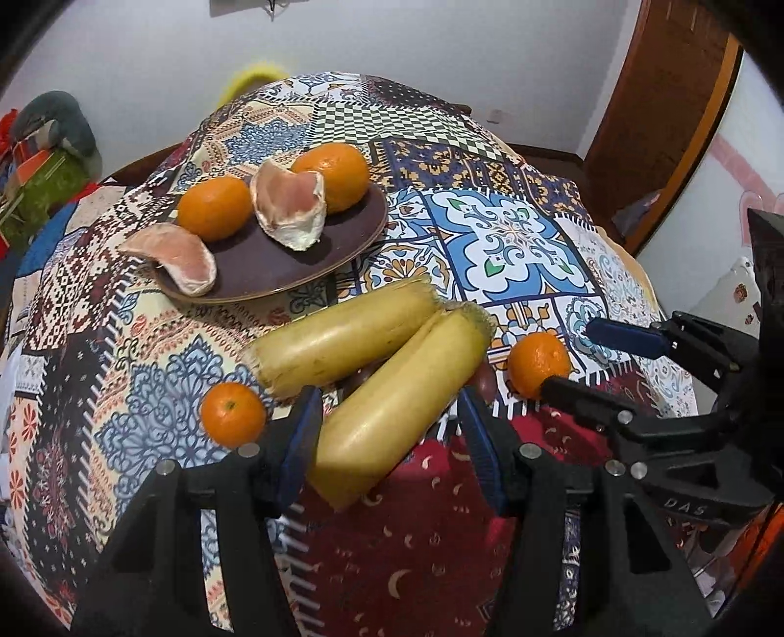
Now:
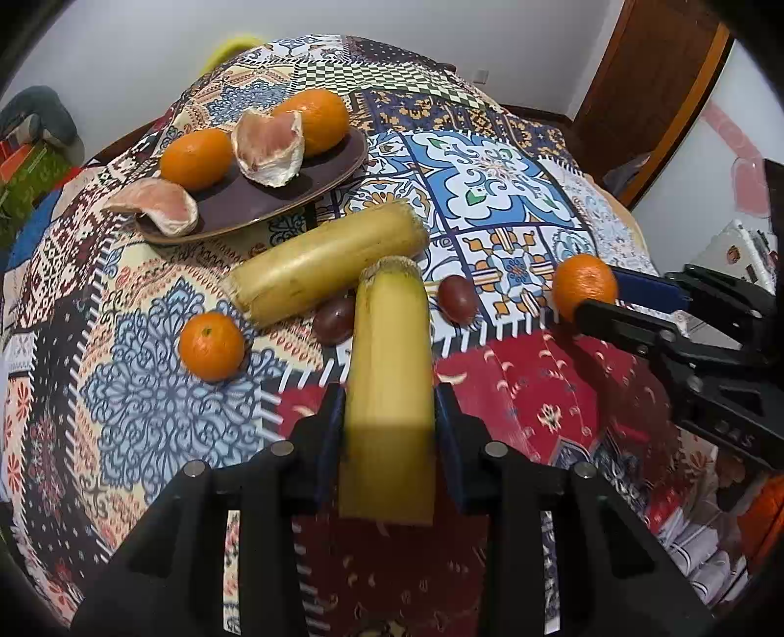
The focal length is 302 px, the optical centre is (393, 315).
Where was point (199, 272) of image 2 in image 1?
[217, 332]
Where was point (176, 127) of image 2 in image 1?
[194, 164]
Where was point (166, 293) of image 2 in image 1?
[184, 350]
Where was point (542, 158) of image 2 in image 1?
[558, 216]
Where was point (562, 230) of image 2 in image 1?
[576, 299]
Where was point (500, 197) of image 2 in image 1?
[518, 266]
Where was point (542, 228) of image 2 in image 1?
[556, 299]
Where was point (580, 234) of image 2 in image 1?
[593, 301]
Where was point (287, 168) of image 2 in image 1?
[308, 232]
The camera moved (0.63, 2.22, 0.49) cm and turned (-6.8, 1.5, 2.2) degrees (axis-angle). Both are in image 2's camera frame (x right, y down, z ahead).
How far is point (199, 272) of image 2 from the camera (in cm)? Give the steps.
Match in image 1: (217, 332)
Lens distortion: too large to triangulate
Estimated depth ≈ 15.7 cm
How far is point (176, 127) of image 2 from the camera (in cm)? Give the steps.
Match in image 1: (194, 164)
Lens distortion: too large to triangulate
Estimated depth ≈ 24.4 cm
